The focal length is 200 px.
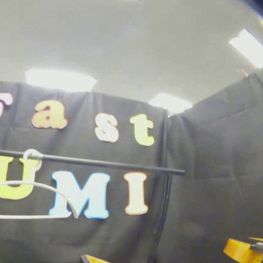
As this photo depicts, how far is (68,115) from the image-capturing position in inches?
50.41

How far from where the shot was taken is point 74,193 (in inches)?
40.43

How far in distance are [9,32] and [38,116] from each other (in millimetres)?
1867

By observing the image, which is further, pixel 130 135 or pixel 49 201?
pixel 130 135

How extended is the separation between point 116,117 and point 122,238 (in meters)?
0.867

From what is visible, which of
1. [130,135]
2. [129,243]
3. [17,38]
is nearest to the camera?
[129,243]

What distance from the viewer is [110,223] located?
1.034m

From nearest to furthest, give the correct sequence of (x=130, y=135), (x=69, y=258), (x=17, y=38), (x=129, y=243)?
(x=69, y=258) → (x=129, y=243) → (x=130, y=135) → (x=17, y=38)

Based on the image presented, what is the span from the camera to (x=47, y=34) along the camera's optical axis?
2192mm

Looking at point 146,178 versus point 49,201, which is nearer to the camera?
point 49,201

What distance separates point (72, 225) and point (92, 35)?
245.6cm

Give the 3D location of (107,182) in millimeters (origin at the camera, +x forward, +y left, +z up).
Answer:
(1105, 128, -333)

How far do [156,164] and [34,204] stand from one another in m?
0.804

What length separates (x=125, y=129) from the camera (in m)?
1.310

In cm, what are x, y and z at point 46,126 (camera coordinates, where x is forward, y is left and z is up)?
(123.8, 56.8, 4.6)

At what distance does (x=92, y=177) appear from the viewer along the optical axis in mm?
1090

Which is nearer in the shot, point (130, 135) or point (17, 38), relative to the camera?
point (130, 135)

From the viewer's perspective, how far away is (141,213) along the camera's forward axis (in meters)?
1.089

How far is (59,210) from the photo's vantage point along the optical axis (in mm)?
930

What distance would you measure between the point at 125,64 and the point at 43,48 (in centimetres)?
124.5

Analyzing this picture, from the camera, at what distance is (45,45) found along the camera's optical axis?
2392 mm

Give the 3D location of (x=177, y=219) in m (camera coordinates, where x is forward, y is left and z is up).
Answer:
(1.123, -0.356, -0.575)

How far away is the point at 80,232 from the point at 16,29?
2.710m
